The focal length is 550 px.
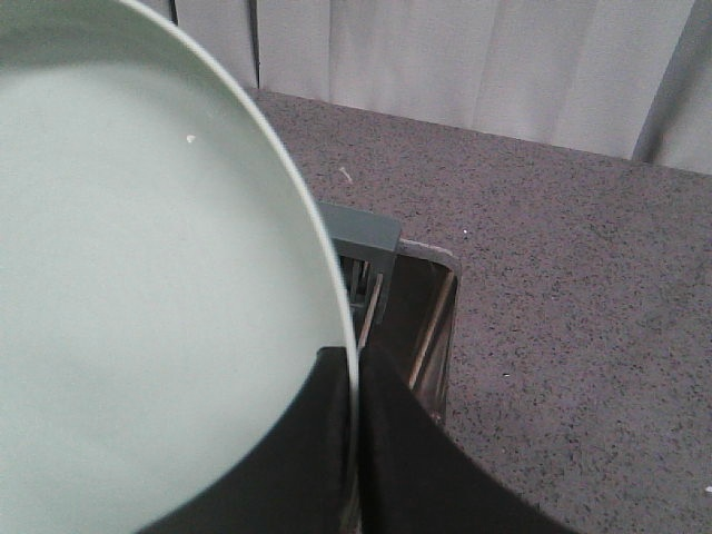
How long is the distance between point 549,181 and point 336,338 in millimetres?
394

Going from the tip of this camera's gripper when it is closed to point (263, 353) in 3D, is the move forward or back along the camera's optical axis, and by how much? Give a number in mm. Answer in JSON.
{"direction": "forward", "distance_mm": 21}

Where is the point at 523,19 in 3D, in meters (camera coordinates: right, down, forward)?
(0.141, -0.186, 0.462)

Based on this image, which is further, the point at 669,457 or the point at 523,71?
the point at 523,71

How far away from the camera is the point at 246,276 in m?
0.14

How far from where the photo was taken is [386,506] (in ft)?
0.21

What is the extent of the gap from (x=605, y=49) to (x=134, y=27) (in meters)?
0.42

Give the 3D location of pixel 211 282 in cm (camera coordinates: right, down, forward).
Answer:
(-3.7, 1.0, 14.6)

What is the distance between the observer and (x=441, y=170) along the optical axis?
0.48 metres

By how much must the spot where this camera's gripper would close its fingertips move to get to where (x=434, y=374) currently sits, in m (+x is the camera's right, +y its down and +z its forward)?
(0.049, 0.047, 0.212)

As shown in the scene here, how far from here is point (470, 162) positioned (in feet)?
1.61

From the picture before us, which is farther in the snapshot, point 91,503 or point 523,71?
point 523,71

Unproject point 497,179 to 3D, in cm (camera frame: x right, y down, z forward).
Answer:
(12.4, -5.6, 47.5)

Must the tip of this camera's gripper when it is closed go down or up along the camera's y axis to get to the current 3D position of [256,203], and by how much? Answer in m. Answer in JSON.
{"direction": "up", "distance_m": 0.041}

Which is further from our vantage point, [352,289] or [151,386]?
[352,289]

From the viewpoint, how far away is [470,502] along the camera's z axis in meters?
0.07

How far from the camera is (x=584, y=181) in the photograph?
1.576 feet

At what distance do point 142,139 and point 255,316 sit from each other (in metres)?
0.06

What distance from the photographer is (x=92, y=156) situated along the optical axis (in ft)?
0.50

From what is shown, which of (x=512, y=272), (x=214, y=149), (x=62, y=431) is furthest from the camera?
(x=512, y=272)

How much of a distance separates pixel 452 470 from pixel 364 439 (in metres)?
0.03

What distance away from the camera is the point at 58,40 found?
0.15m

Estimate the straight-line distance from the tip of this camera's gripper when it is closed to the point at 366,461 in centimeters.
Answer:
2.8

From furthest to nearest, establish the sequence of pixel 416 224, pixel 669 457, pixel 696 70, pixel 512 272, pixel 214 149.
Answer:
1. pixel 696 70
2. pixel 416 224
3. pixel 512 272
4. pixel 669 457
5. pixel 214 149

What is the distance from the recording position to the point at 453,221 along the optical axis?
43.1 cm

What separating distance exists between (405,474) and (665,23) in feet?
1.55

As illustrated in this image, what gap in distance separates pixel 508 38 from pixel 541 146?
0.10 meters
